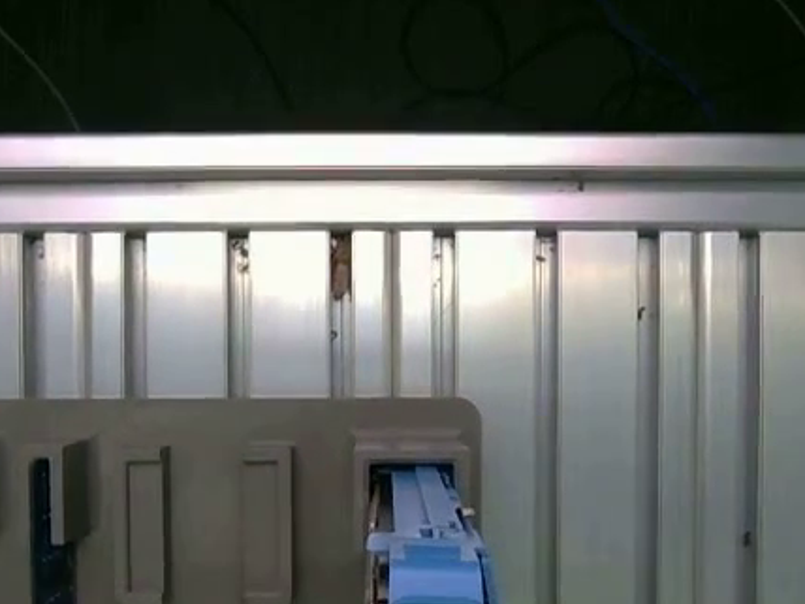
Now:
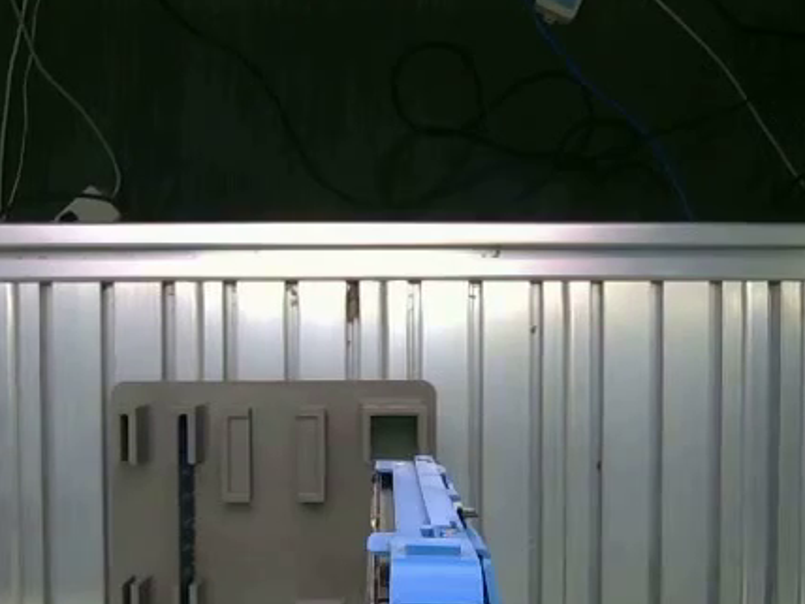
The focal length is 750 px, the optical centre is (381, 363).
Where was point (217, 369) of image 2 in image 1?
[113, 380]
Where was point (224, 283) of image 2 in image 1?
[126, 234]
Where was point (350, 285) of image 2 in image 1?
[337, 237]
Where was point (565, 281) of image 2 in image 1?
[696, 231]
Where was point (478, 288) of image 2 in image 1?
[551, 244]
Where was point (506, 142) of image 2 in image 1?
[536, 104]
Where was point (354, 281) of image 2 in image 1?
[343, 231]
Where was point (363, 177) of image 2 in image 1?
hidden
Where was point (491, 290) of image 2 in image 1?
[573, 247]
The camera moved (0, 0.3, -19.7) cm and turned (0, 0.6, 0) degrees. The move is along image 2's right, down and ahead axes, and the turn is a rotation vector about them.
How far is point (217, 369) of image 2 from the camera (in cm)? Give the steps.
Match in image 1: (113, 380)
Lens distortion: small
Corrected for the turn = (113, 380) rotated by (0, -0.6, 0) degrees = (104, 380)
Shift in x = 104 − 217 = -113 px
Pixels from centre = 104 − 381 = -277 px
Depth = (focal length × move right − pixels from centre × move ahead) ÷ shift = (750 × 0 − (-277) × (-19.7)) ÷ (-113) = (0 − 5456.9) ÷ (-113) = -5456.9 ÷ (-113) = 48.3 cm
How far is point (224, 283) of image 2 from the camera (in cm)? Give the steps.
Match in image 1: (126, 234)
Lens distortion: small
Corrected for the turn = (126, 234) rotated by (0, -0.6, 0) degrees = (117, 234)
Shift in x = 117 − 224 = -107 px
Pixels from centre = 117 − 381 = -264 px
Depth = (focal length × move right − pixels from centre × move ahead) ÷ shift = (750 × 0 − (-264) × (-19.7)) ÷ (-107) = (0 − 5200.8) ÷ (-107) = -5200.8 ÷ (-107) = 48.6 cm
